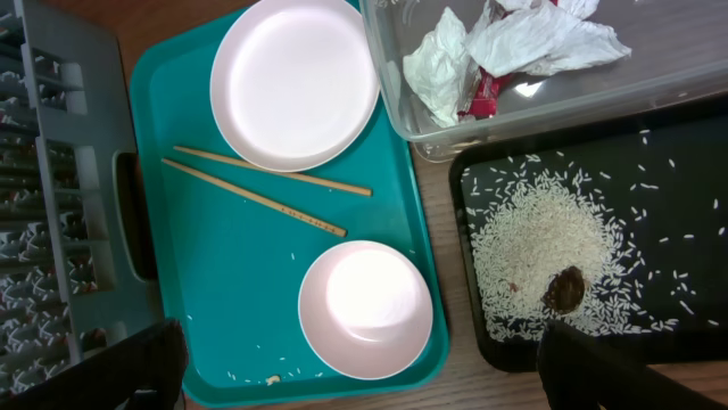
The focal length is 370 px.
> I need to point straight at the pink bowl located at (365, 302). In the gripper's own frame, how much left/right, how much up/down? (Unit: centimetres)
0.3 cm right; 16.3 cm down
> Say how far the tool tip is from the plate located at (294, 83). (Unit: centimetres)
around 33.9 cm
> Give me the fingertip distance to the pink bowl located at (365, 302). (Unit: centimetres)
around 26.7 cm
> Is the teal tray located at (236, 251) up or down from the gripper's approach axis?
down
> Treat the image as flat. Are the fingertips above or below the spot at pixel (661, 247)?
below
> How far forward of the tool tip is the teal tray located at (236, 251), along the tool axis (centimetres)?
around 27.2 cm
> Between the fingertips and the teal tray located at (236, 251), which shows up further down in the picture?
the fingertips
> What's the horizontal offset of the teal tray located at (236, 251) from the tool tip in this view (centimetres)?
13.8 cm left
